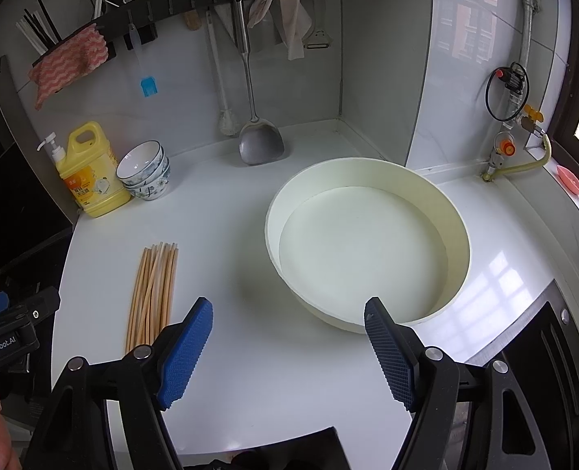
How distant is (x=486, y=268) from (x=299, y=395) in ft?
1.23

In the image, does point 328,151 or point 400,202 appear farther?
point 328,151

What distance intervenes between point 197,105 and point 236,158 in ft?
0.52

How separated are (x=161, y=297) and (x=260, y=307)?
0.531ft

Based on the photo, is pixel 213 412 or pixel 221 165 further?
pixel 221 165

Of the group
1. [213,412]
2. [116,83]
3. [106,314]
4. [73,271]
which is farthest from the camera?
[73,271]

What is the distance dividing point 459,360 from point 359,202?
0.30 m

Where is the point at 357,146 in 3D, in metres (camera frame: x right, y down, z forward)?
(0.163, -0.213, 0.556)

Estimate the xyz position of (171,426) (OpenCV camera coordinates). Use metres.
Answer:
(-0.155, 0.249, 0.228)

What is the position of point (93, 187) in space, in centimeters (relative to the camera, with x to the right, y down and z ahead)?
(-43.7, -11.1, 42.4)

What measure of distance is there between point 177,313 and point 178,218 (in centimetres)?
20.2

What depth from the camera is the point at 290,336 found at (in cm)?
30.9

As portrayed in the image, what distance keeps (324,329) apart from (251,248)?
0.17 metres

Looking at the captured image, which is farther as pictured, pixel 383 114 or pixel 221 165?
pixel 221 165

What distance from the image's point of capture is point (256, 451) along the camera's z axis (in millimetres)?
212

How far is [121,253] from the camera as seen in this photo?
16.28 inches

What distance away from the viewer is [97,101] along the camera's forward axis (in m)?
0.37

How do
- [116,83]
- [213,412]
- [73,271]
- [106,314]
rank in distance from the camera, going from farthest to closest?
[73,271]
[116,83]
[106,314]
[213,412]

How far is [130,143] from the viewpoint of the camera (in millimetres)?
473

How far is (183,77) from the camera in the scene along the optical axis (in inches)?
16.29

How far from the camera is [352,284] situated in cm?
32.2

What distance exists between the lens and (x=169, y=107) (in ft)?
1.49

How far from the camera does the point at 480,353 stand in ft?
0.84
